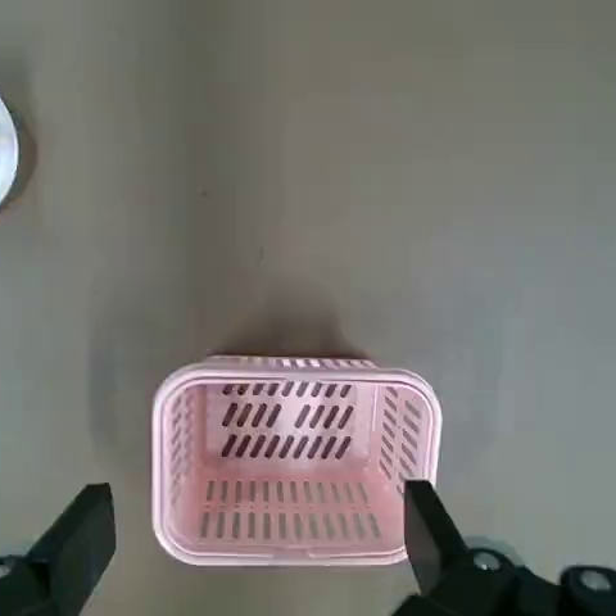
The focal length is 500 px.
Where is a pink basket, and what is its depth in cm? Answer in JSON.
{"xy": [284, 458], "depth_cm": 63.5}
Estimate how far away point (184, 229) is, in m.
0.585
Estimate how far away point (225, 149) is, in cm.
57.4
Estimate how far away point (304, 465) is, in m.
0.638
